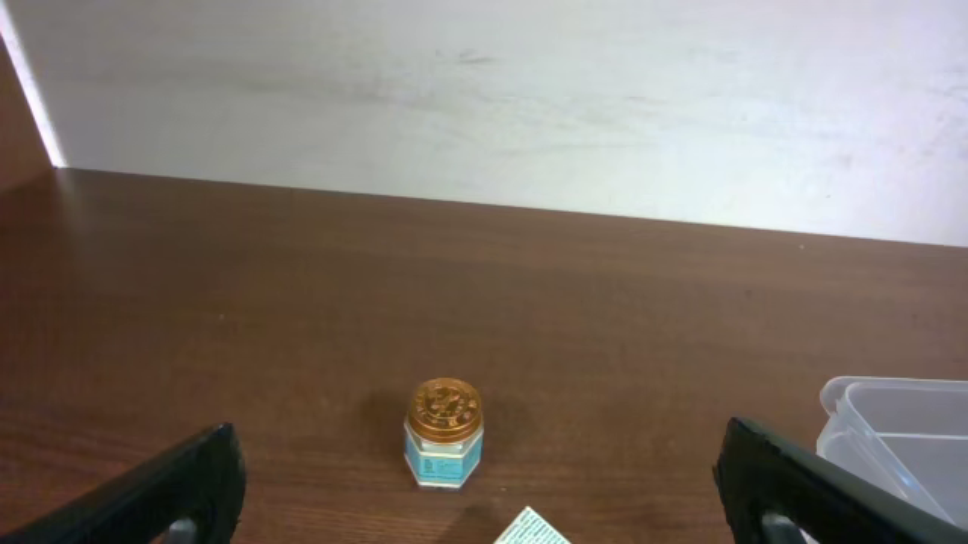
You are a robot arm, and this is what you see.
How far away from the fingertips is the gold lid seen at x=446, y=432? 16.6 cm
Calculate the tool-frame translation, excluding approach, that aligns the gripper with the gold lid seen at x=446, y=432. left by 2.0 cm, down by 11.2 cm
